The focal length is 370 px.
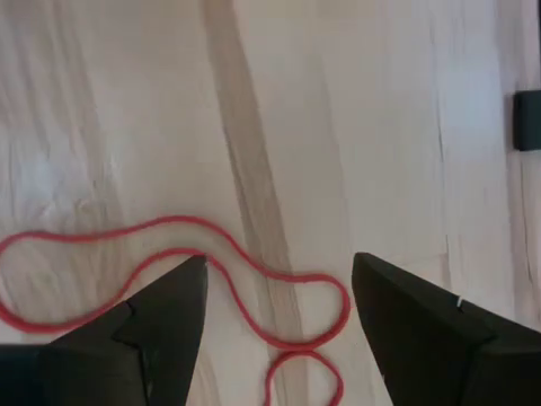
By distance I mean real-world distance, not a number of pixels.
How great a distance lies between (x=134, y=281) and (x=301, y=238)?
67mm

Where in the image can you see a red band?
[159,254]

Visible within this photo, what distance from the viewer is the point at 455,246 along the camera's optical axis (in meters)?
0.166

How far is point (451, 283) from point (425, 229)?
3.0 centimetres

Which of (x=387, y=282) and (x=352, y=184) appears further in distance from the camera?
(x=352, y=184)

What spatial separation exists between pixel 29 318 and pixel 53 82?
85mm

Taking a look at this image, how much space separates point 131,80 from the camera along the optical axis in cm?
12.7

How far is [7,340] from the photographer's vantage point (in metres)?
0.127

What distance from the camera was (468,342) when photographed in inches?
2.39

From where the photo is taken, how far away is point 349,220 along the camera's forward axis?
153mm

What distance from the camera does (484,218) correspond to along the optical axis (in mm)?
168

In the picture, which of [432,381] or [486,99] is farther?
[486,99]

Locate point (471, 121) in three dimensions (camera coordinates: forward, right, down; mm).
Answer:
(161, 86, -35)

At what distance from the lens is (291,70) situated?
0.140 metres

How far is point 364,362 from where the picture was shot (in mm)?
163

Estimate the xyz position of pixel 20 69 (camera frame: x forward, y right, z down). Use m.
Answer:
(0.119, -0.085, -0.045)

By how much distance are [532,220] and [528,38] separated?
0.263ft
